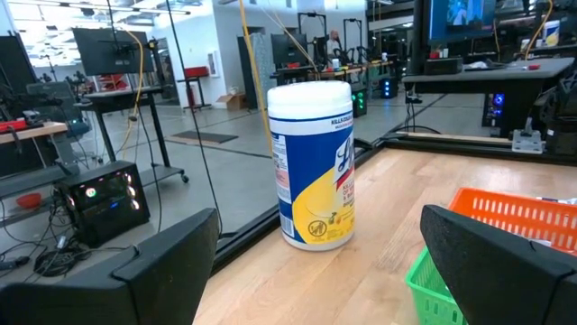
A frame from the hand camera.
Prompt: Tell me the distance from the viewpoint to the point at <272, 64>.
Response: 158.3 in.

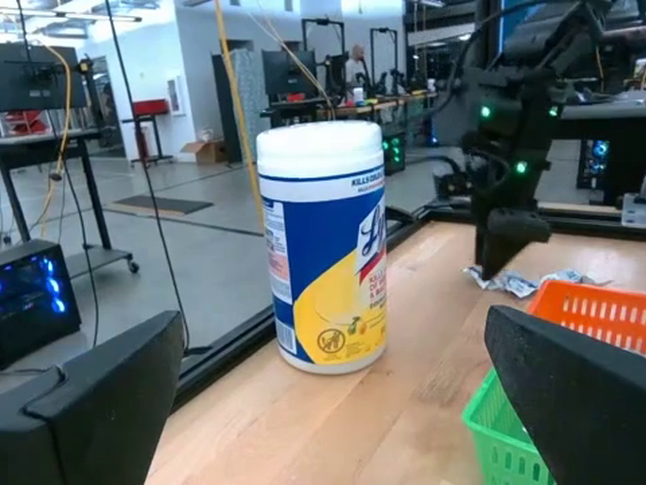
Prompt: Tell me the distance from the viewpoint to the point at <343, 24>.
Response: 185.7 in.

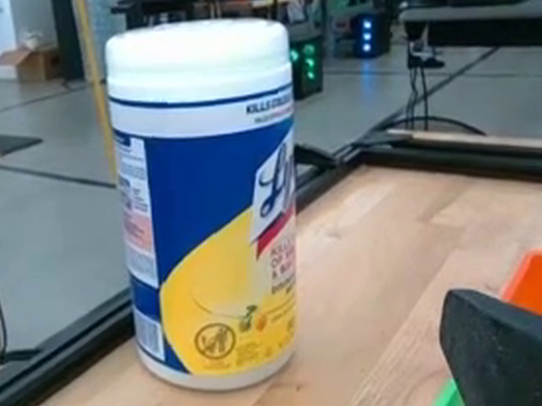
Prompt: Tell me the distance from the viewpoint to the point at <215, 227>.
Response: 13.2 in.

